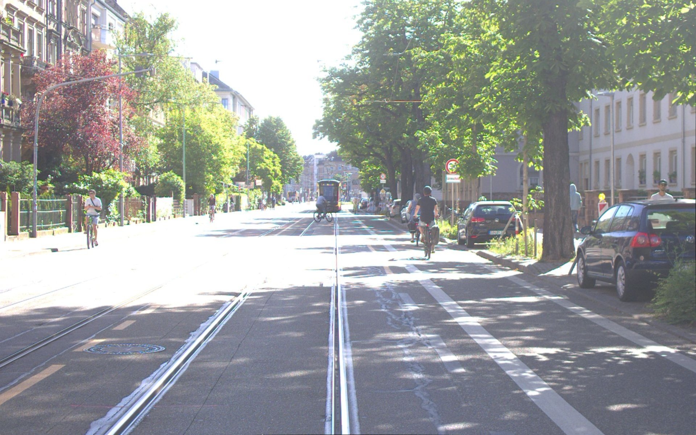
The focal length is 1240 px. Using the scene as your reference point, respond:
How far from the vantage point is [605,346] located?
513 inches

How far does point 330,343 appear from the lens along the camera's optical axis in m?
12.5

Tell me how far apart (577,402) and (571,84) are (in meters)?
17.7

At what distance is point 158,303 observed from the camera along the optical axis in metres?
17.1

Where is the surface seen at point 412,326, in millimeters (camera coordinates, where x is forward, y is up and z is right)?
(14316, -1300, 766)

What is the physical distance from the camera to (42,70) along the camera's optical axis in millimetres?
66365

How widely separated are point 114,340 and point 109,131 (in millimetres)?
47916

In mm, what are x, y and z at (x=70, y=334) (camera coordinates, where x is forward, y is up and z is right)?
(13392, -1298, -2971)

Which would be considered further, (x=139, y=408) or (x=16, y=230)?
(x=16, y=230)

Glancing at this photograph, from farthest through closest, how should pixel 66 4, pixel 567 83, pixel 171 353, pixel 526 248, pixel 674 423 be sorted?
pixel 66 4
pixel 526 248
pixel 567 83
pixel 171 353
pixel 674 423

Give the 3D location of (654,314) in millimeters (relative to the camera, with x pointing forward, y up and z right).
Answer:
(16301, -1318, 4052)

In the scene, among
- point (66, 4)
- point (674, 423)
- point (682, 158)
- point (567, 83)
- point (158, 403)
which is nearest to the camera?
point (674, 423)

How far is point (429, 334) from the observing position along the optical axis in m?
13.7

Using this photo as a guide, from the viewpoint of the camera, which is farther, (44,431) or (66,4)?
(66,4)

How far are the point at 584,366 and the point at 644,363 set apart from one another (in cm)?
68

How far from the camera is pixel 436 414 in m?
8.71

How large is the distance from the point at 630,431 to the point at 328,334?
556cm

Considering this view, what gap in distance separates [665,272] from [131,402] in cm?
1040

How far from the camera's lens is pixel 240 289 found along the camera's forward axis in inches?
770

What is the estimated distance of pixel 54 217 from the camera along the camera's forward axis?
46893mm

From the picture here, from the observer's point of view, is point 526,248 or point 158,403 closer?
point 158,403

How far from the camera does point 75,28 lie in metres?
76.9

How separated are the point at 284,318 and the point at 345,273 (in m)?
9.43
